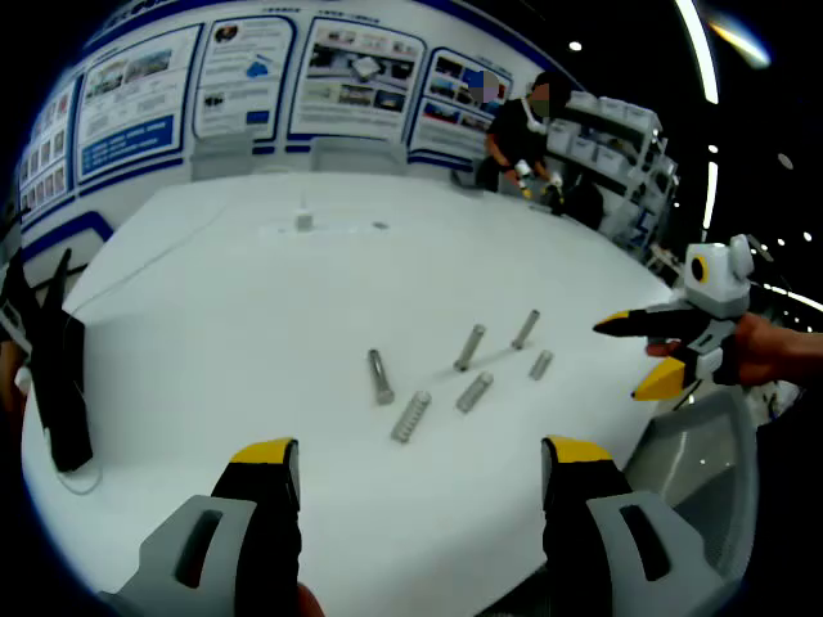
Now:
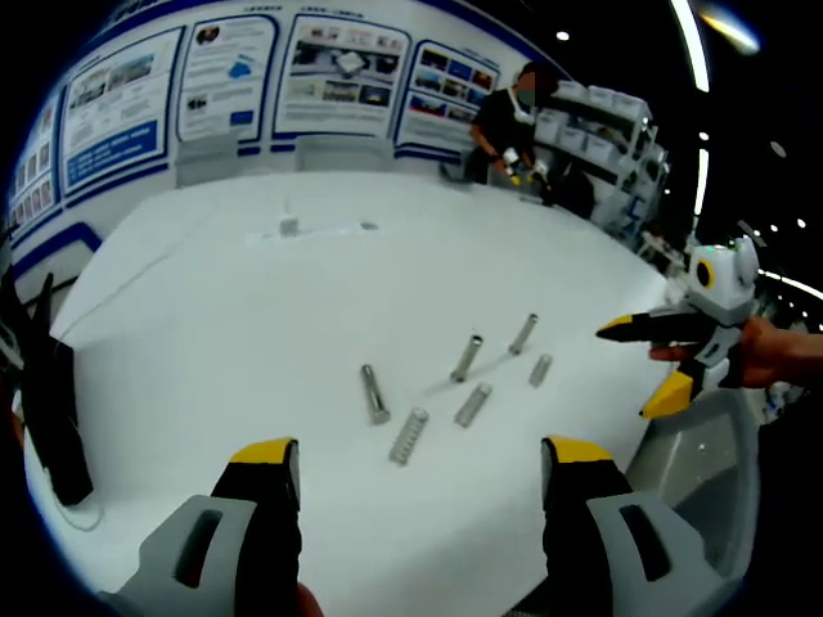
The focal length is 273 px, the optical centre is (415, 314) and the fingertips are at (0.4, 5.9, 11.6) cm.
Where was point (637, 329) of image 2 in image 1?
[633, 324]
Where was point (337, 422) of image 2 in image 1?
[342, 401]
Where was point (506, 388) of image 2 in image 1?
[507, 379]
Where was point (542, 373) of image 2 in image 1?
[542, 368]
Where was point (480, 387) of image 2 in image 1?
[481, 376]
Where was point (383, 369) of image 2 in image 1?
[389, 354]
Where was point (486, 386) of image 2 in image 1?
[488, 375]
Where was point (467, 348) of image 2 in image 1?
[470, 339]
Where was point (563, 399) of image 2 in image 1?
[564, 394]
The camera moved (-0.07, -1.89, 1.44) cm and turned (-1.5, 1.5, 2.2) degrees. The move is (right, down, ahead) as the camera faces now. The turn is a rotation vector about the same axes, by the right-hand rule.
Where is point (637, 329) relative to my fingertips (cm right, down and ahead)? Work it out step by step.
In image 1: (633, 324)
Lens distortion: too large to triangulate
Depth ≈ 22.5 cm
Right of the camera ≈ 24.1 cm
Down from the camera ≈ 1.7 cm
From the fingertips = (right, down, depth) - fingertips = (24.1, 1.7, 22.5) - (0.4, 5.9, 11.6) = (23.7, -4.2, 10.9) cm
Between the fingers? no
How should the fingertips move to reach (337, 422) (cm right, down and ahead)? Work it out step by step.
In image 1: (342, 401)
Lens distortion: too large to triangulate
Depth ≈ 21.5 cm
Right of the camera ≈ -6.7 cm
Down from the camera ≈ 9.3 cm
From the fingertips = (right, down, depth) - fingertips = (-6.7, 9.3, 21.5) - (0.4, 5.9, 11.6) = (-7.1, 3.4, 9.9) cm
Between the fingers? no
